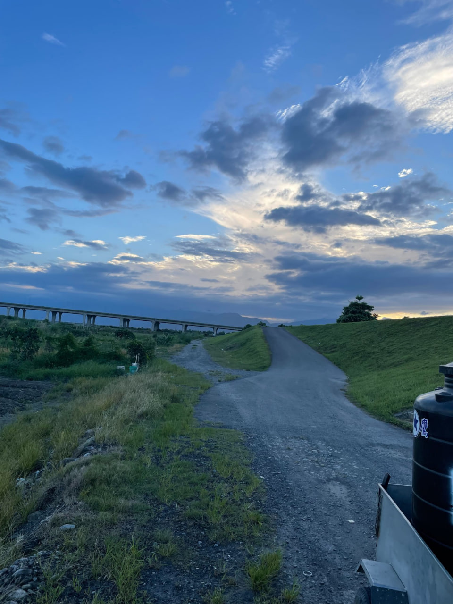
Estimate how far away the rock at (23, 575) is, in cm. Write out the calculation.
Edge pixels: (12, 577), (32, 572)
Real span ≈ 20.1 cm
Apparent span = √((32 − 12)² + (577 − 572)²) = 21 px
Focal length ≈ 370 px
Depth = focal length × real span / apparent span = 370 × 20.1 / 21 = 354.1 cm
